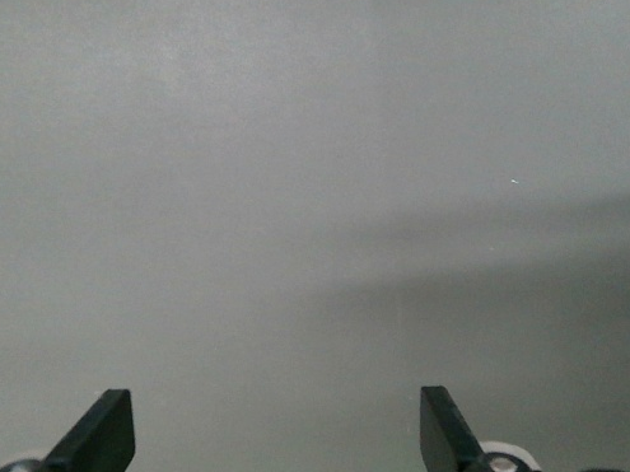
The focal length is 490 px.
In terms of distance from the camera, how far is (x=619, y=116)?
516 mm

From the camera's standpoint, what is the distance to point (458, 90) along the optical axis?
511mm

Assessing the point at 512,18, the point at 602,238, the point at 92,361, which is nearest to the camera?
the point at 512,18

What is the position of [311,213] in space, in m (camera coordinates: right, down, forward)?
(-0.004, -0.025, 0.542)

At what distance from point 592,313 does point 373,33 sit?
399 mm

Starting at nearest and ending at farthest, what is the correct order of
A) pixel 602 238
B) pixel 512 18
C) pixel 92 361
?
1. pixel 512 18
2. pixel 602 238
3. pixel 92 361

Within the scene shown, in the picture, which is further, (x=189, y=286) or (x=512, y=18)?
(x=189, y=286)

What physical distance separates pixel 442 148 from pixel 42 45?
430 mm

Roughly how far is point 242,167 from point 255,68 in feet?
0.340

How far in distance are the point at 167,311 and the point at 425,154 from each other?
0.341m

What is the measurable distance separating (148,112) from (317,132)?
180 millimetres

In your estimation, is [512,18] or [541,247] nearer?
[512,18]

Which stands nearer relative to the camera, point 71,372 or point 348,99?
point 348,99

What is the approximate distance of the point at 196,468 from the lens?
2.043ft

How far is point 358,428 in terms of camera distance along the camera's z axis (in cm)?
60.6

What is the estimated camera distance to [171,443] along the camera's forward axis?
24.16 inches

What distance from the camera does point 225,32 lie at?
498mm

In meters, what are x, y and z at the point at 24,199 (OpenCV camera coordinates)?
(-0.322, -0.041, 0.540)

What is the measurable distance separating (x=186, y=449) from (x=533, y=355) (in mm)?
439

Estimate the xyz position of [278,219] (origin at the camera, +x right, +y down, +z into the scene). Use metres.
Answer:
(-0.041, -0.018, 0.544)

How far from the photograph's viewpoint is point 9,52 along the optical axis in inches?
19.82

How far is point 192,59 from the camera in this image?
50.5 cm

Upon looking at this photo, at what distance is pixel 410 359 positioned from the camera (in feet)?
1.913
